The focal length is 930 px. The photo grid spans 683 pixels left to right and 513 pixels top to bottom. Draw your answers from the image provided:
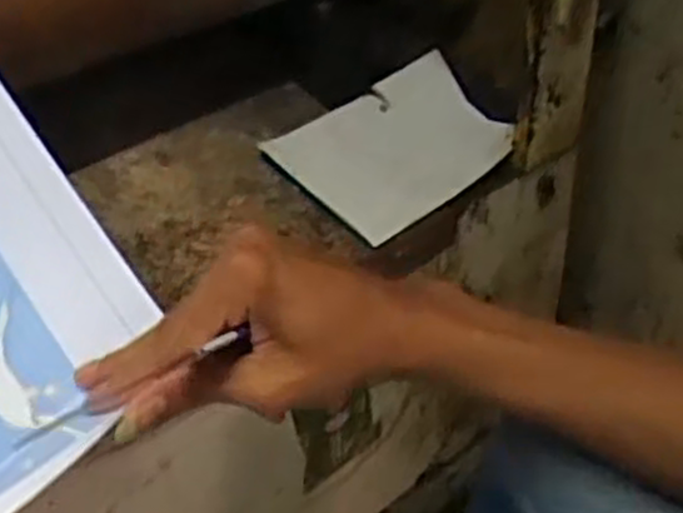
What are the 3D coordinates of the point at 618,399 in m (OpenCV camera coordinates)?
(0.121, 0.062, 0.410)

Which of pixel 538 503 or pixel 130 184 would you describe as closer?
pixel 538 503

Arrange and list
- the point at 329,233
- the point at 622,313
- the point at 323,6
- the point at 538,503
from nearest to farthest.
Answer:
the point at 538,503, the point at 329,233, the point at 323,6, the point at 622,313

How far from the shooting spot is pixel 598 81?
1.081 meters

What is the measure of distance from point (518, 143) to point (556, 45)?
0.323ft

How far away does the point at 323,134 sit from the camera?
885 millimetres

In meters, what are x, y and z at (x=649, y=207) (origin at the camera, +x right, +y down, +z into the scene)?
(0.371, -0.060, 1.128)

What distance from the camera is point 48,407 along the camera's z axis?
413mm

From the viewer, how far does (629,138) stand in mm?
1072

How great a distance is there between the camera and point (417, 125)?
0.911m

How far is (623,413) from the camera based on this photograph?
410mm

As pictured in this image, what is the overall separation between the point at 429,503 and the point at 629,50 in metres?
0.573

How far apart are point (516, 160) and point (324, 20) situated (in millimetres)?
242

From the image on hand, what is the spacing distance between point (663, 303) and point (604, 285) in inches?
2.98

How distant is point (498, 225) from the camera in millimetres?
907

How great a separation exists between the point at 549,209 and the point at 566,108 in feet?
0.362

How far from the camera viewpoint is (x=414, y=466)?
99.0cm

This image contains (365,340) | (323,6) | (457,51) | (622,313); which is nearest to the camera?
(365,340)

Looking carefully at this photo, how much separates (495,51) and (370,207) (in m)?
0.322

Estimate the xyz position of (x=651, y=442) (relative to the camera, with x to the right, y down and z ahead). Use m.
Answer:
(0.136, 0.081, 0.413)

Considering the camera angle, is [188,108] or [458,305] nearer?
[458,305]

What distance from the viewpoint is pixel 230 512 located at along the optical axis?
2.720 ft

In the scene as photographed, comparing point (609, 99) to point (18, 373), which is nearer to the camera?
point (18, 373)
